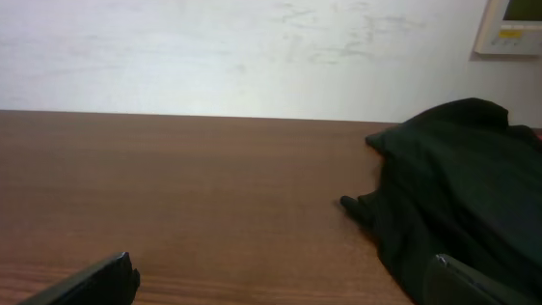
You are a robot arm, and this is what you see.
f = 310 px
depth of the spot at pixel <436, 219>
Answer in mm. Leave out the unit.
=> 346
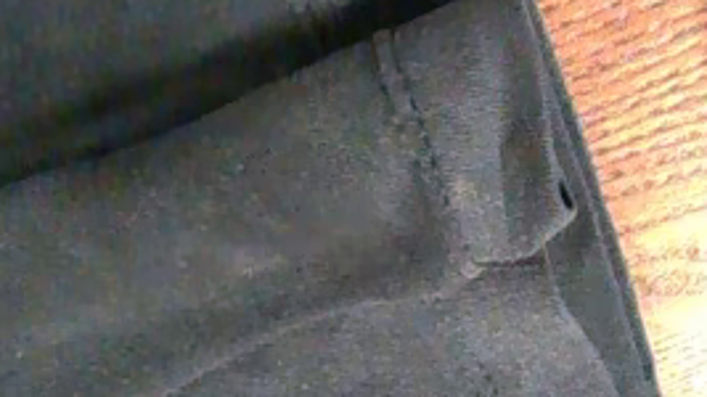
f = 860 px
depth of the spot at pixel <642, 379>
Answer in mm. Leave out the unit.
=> 150
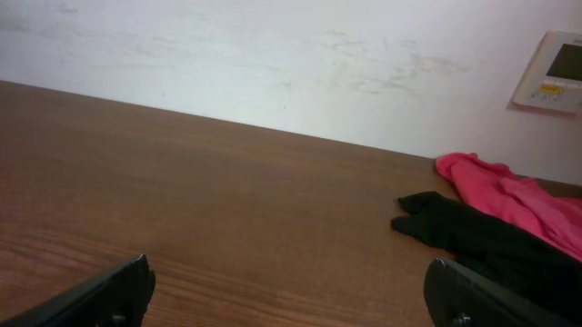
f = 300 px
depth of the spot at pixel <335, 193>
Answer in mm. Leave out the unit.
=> 452
